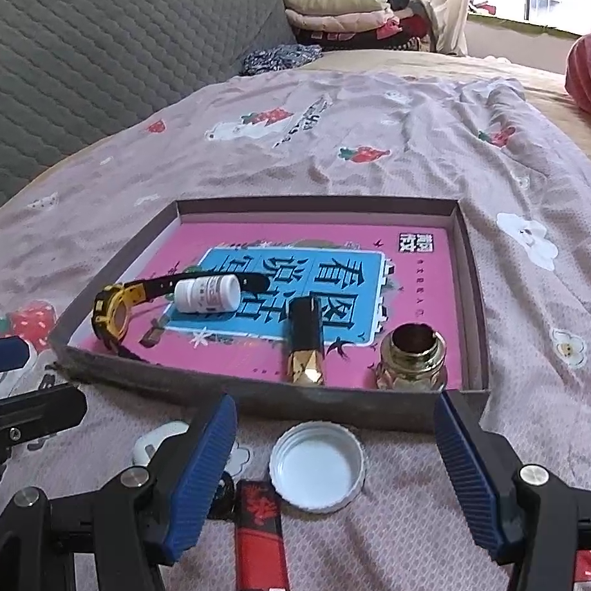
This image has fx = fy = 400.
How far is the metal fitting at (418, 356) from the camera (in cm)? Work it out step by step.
Real size ≈ 3.7 cm
Opposite edges: (379, 356), (445, 356)
Size in the image = 445 - 379 = 66 px
Distance = focal length × real size / size in the image = 400 × 3.7 / 66 = 22.4 cm
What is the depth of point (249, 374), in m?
0.25
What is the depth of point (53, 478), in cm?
18.7
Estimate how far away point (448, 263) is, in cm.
32.3
